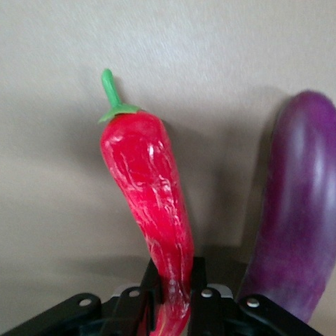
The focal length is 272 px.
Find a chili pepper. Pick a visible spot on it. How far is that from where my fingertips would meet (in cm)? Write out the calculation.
Where the fingertips would meet: pixel (177, 273), depth ≈ 16.4 cm
Chili pepper: pixel (152, 192), depth ≈ 11.6 cm
Forward = object depth − fingertip depth = 11.6 − 16.4 = -4.8 cm
Right of the fingertips ≈ -0.7 cm
Down from the fingertips ≈ -5.3 cm
Total distance = √(forward² + right² + down²) = √((-4.8)² + (-0.7)² + (-5.3)²) = 7.2 cm
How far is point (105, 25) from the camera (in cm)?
11.9
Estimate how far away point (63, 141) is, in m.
0.131
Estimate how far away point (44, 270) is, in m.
0.147
